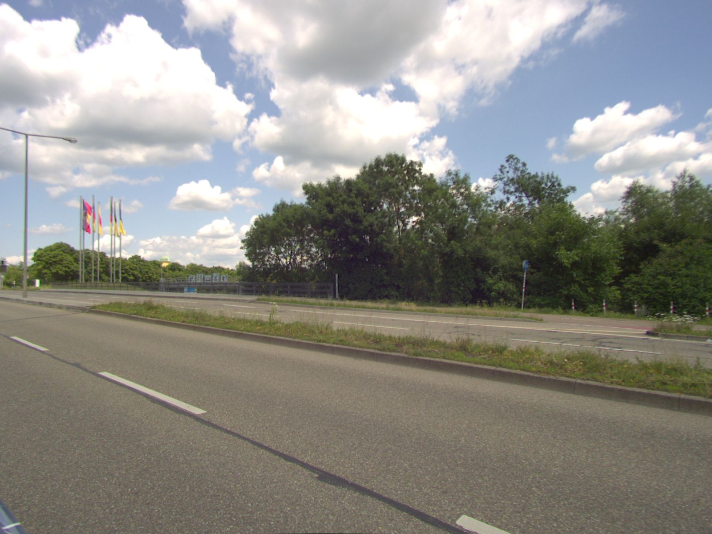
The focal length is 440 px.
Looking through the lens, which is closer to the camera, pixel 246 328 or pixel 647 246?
pixel 246 328

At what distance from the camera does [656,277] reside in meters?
25.8

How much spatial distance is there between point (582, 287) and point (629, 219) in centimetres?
908

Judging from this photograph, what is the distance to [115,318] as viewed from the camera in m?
14.3

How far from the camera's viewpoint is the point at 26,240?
87.2ft

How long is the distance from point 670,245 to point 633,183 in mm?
6657

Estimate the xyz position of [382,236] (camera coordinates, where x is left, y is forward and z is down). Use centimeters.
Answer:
(-157, 2745, -186)

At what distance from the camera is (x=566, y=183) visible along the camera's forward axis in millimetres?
39444

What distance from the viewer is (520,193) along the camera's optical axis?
138 ft

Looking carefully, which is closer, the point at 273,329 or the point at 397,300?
the point at 273,329

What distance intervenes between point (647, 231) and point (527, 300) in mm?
9030

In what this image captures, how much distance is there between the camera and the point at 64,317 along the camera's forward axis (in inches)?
586

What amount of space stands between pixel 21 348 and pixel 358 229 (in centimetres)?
2359

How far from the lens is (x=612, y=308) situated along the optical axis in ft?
91.5

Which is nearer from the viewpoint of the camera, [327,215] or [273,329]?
[273,329]

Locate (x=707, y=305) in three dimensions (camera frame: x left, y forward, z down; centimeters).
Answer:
(-1883, 2516, 203)

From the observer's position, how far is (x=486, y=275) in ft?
89.3

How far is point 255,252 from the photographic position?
3503 cm

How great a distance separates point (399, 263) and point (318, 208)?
6833 mm

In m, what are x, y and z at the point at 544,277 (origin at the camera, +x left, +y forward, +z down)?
(-10.84, 26.46, 0.60)

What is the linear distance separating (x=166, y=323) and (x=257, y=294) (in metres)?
24.5

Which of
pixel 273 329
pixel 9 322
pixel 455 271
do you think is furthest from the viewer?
pixel 455 271

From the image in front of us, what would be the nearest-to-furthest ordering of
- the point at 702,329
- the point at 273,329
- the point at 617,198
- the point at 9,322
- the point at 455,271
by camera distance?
the point at 273,329 < the point at 702,329 < the point at 9,322 < the point at 455,271 < the point at 617,198
